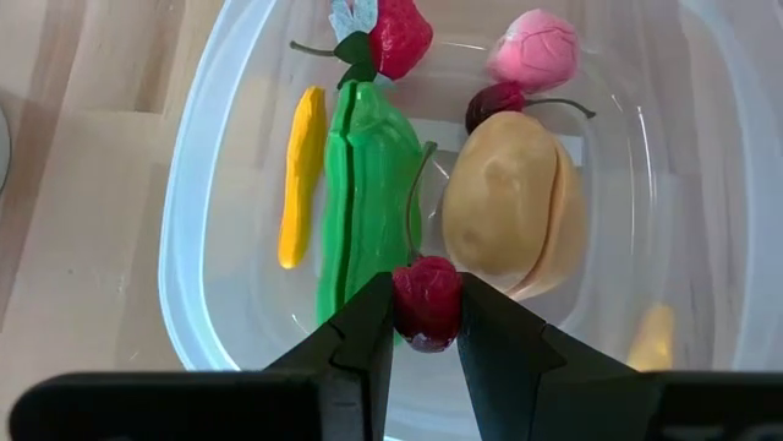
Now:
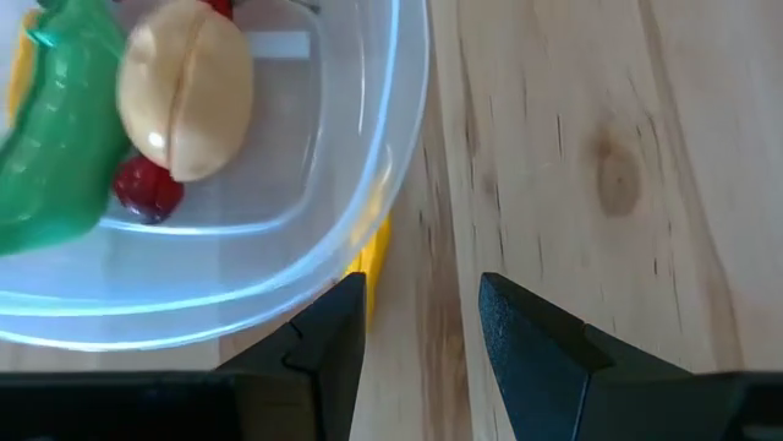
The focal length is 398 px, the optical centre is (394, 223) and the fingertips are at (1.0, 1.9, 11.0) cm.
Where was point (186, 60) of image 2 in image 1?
[556, 190]
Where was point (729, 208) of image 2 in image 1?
out of view
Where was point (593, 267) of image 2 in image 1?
out of view
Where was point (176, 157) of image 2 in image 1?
[527, 289]
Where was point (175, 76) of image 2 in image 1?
[545, 210]
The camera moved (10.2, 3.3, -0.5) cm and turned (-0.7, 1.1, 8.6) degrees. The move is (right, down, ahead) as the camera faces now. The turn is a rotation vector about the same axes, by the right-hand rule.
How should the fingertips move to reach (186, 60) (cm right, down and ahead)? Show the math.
Same point in image 1: (556, 190)
Lens distortion: small
Corrected for the turn = (556, 190) rotated by (0.7, -1.1, -8.6) degrees = (540, 162)
Disparity in x = 540 − 186 = 354 px
Pixels from centre = 540 − 394 = 146 px
Depth = (focal length × move right − pixels from centre × move ahead) ÷ disparity = (398 × 10.2 − 146 × (-0.5)) ÷ 354 = (4059.6 − (-73)) ÷ 354 = 4132.6 ÷ 354 = 11.7 cm
Right of the camera = (x − centre x) × depth ÷ focal length = (186 − 394) × 11.7 ÷ 398 = -6.1 cm
Down from the camera = (y − centre y) × depth ÷ focal length = (60 − 223) × 11.7 ÷ 398 = -4.8 cm
From the fingertips = (right, down, depth) − fingertips = (-6.1, -4.8, 11.7) − (1.0, 1.9, 11.0) = (-7.1, -6.7, 0.7) cm
Between the fingers? no
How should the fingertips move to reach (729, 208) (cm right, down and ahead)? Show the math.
Same point in image 1: out of view, so can't triangulate
Depth by eye ≈ 16.4 cm
Right of the camera ≈ 14.0 cm
Down from the camera ≈ -0.6 cm
From the fingertips = (right, down, depth) − fingertips = (14.0, -0.6, 16.4) − (1.0, 1.9, 11.0) = (13.0, -2.5, 5.4) cm
Between the fingers? no
